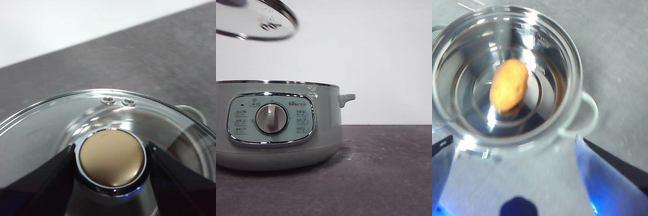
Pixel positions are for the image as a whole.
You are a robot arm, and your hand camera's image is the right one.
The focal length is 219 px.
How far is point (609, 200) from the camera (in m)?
0.087
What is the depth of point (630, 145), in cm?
41.0
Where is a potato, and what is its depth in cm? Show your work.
Pixel: (508, 86)
Edge pixels: (501, 112), (516, 59)
Apparent size = sqrt((516 - 501)^2 + (112 - 59)^2) = 55 px
True size ≈ 9.3 cm
Distance = focal length * true size / apparent size = 219 * 9.3 / 55 = 37.0 cm
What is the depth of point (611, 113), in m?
0.430
